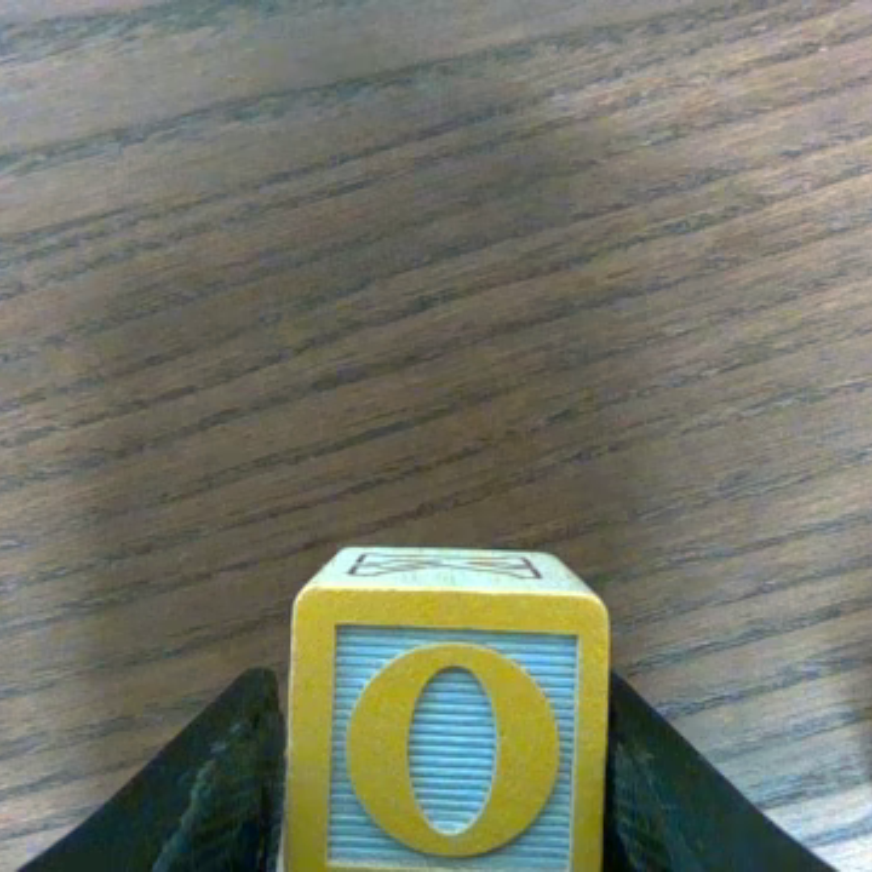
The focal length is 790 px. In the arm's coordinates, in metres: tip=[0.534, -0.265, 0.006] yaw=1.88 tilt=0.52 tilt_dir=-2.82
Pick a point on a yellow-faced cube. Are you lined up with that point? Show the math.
Yellow-faced cube: pixel (449, 640)
Going straight down, the gripper lands at: (412, 715)
Offset right in the picture ≈ 0.004 m
Offset up in the picture ≈ 0.013 m
Picture right, in the arm's axes = (cos(yaw), sin(yaw)) = (cos(1.88), sin(1.88)) = (-0.304, 0.953)
Picture up, in the arm's axes = (-sin(yaw), cos(yaw)) = (-0.953, -0.304)
Move = offset right × picture right + offset up × picture up = 0.004 × (-0.304, 0.953) + 0.013 × (-0.953, -0.304) = (-0.014, 0.000) m
New position = tip + move = (0.534, -0.265) + (-0.014, 0.000) = (0.520, -0.265) m
Length of the move = √((-0.014)² + 0.000²) = 0.014 m
Lined up (within 0.02 m)? 0.014 < 0.02, so yes
